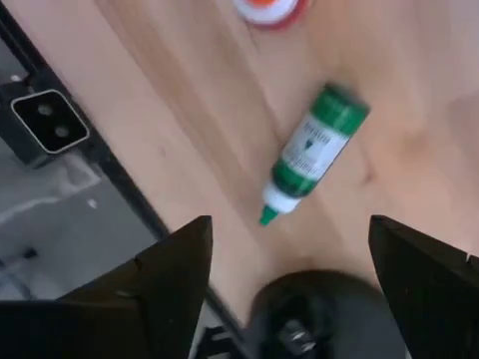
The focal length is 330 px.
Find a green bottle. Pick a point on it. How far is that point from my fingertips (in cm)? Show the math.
Where the fingertips would meet: pixel (299, 232), depth ≈ 10.9 cm
Green bottle: pixel (339, 111), depth ≈ 19.7 cm
Forward = object depth - fingertip depth = 19.7 - 10.9 = 8.8 cm
Right of the fingertips ≈ 3.3 cm
Down from the fingertips ≈ -5.9 cm
Distance = √(forward² + right² + down²) = √(8.8² + 3.3² + (-5.9)²) = 11.1 cm
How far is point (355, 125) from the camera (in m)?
0.207
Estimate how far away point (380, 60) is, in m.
0.214
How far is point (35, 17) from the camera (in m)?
0.237
